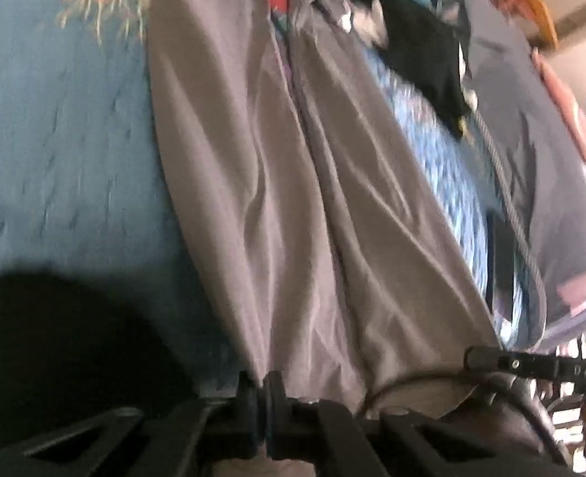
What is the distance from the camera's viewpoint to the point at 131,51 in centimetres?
27.5

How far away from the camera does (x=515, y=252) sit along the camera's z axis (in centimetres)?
61.3

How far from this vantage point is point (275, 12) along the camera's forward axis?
0.382 meters

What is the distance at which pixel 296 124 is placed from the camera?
320 mm

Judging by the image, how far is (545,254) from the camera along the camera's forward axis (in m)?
0.659

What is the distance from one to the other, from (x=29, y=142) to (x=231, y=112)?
0.133 m

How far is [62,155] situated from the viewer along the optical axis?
0.224 meters

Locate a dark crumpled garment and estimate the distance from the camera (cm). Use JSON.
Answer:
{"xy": [417, 49], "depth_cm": 51.5}

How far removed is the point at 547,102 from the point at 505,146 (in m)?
0.138

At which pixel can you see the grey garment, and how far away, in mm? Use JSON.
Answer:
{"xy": [302, 197], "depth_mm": 289}

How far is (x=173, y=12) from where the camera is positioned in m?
0.295

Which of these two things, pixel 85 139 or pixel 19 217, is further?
pixel 85 139

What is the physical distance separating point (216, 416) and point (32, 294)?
0.472ft

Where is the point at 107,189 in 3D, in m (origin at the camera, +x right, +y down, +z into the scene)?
(-0.109, -0.031, 0.231)

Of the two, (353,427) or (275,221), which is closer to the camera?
(353,427)

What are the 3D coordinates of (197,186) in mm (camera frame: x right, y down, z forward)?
(-56, -31, 243)

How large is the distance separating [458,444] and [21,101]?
0.286 meters

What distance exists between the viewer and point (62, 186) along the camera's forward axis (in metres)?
0.217

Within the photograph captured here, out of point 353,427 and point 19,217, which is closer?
point 353,427
